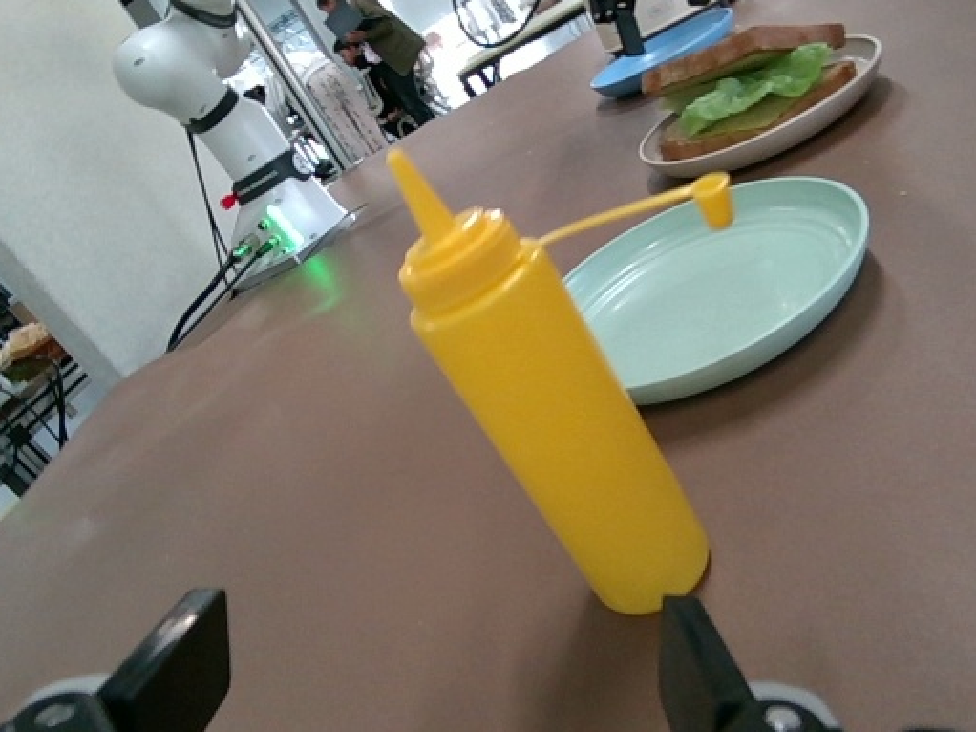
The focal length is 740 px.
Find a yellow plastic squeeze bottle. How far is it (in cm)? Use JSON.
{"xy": [497, 318], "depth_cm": 22.2}
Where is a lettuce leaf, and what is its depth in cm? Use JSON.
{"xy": [793, 73], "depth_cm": 54.0}
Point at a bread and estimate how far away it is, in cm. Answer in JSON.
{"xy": [751, 48], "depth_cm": 54.1}
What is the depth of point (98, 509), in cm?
66.4
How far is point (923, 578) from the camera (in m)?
0.220
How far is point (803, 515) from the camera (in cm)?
26.4
